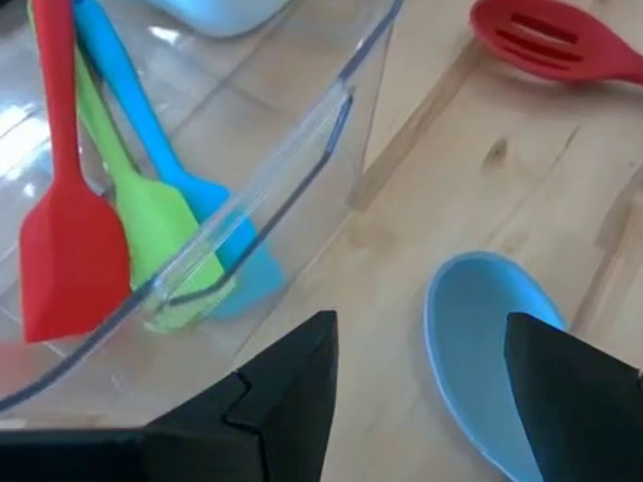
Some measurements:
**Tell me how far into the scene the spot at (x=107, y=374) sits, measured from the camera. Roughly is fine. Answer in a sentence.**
The range from the camera to the spot at (x=107, y=374) is 20 cm.

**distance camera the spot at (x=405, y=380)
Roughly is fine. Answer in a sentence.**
The estimated depth of the spot at (x=405, y=380) from the camera is 19 cm.

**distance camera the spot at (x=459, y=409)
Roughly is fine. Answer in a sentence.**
As far as I can tell, the spot at (x=459, y=409) is 17 cm from the camera.

